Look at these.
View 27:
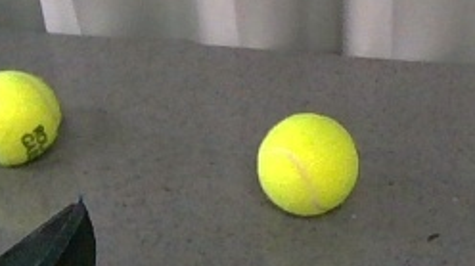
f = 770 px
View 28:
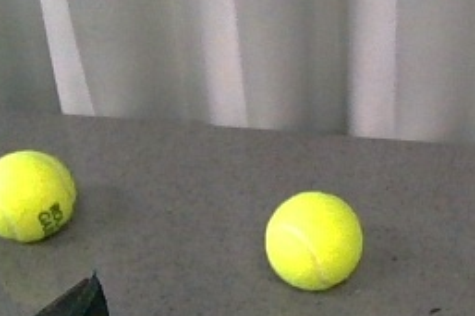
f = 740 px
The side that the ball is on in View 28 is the right.
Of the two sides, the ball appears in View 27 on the right.
